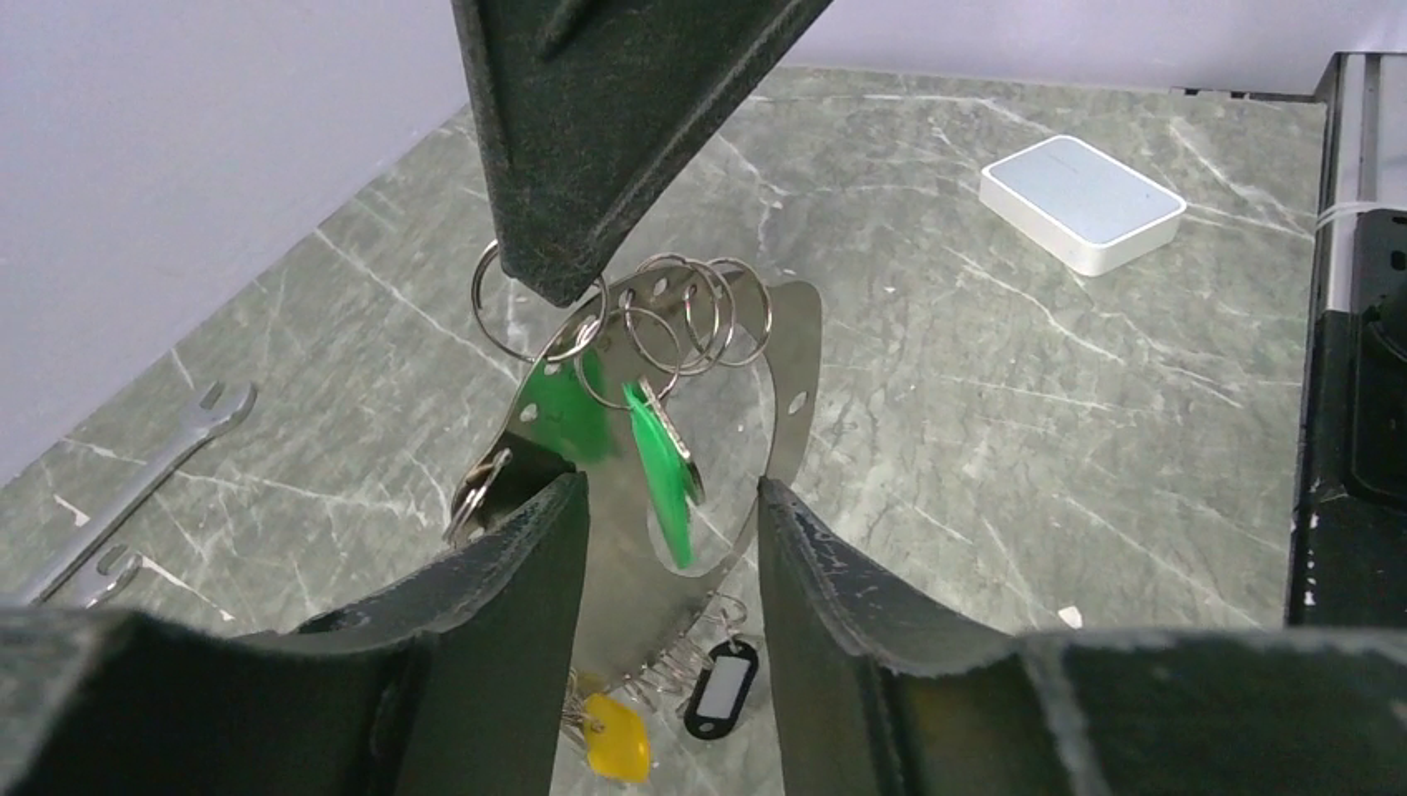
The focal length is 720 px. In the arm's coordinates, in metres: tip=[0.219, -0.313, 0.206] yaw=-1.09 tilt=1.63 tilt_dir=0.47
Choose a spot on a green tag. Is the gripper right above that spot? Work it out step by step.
Green tag: pixel (666, 468)
Going straight down, the gripper lands at: (672, 486)
Gap right in the image ≈ -0.001 m
Gap up in the image ≈ 0.002 m
Image right, in the arm's axes = (cos(yaw), sin(yaw)) = (cos(-1.09), sin(-1.09)) = (0.462, -0.887)
Image up, in the arm's axes = (-sin(yaw), cos(yaw)) = (0.887, 0.462)
Move = gap right × image right + gap up × image up = -0.001 × (0.462, -0.887) + 0.002 × (0.887, 0.462) = (0.001, 0.002) m
Target = tip + move = (0.219, -0.313) + (0.001, 0.002) = (0.220, -0.311) m
Distance to move = √(0.001² + 0.002²) = 0.002 m
Lined up (within 0.02 m)? 0.002 < 0.02, so yes
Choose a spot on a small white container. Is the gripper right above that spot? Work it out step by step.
Small white container: pixel (1067, 194)
Going straight down, the gripper lands at: (672, 486)
Gap right in the image ≈ 0.201 m
Gap up in the image ≈ 0.302 m
Image right, in the arm's axes = (cos(yaw), sin(yaw)) = (cos(-1.09), sin(-1.09)) = (0.462, -0.887)
Image up, in the arm's axes = (-sin(yaw), cos(yaw)) = (0.887, 0.462)
Move = gap right × image right + gap up × image up = 0.201 × (0.462, -0.887) + 0.302 × (0.887, 0.462) = (0.361, -0.039) m
Target = tip + move = (0.219, -0.313) + (0.361, -0.039) = (0.580, -0.352) m
Distance to move = √(0.361² + (-0.039)²) = 0.363 m
Lined up (within 0.02 m)? 0.363 ≥ 0.02, so no
